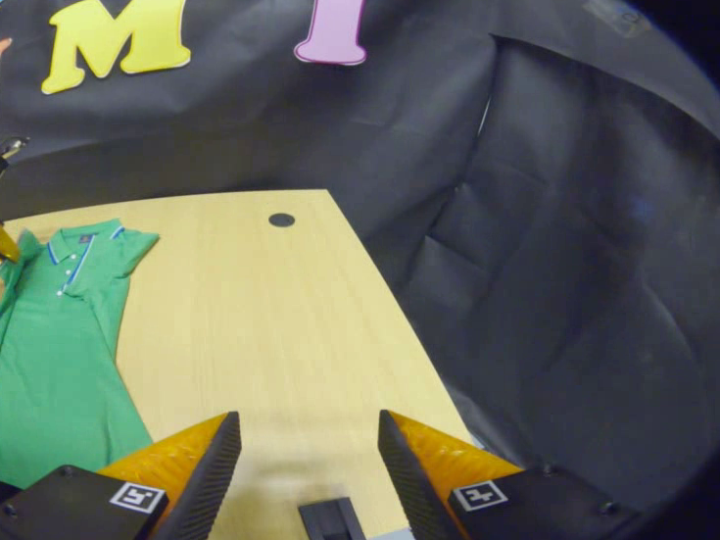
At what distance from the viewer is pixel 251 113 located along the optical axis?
55.1cm

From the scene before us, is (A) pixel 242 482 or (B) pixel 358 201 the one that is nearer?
(A) pixel 242 482

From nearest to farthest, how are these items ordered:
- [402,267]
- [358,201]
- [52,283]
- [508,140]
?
[52,283], [508,140], [358,201], [402,267]

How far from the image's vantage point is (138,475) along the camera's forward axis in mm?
63

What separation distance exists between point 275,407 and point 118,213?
0.590m

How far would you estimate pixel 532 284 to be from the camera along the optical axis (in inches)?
27.73

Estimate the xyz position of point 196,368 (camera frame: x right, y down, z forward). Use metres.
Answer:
(-0.188, 0.131, 0.315)

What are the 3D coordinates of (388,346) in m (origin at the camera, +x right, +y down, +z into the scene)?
(0.040, 0.115, 0.409)

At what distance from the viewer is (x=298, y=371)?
1.141 feet

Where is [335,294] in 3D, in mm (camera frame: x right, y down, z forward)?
(-36, 42, 471)

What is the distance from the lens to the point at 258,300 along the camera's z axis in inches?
16.83

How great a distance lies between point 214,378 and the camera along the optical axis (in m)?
0.311

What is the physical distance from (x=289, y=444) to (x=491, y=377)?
30.55 inches

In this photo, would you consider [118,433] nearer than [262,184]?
Yes

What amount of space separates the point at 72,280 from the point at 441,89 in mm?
882

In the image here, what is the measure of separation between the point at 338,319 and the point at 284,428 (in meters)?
0.190

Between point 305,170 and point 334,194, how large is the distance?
11.0 centimetres

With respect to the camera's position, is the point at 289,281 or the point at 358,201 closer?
the point at 289,281

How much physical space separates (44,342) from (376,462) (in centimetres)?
46.3

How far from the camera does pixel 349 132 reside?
661 mm

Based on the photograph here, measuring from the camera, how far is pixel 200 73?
44.4cm

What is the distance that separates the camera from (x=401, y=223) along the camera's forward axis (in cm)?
88.1

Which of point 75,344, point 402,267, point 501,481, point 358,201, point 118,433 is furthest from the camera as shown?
point 402,267
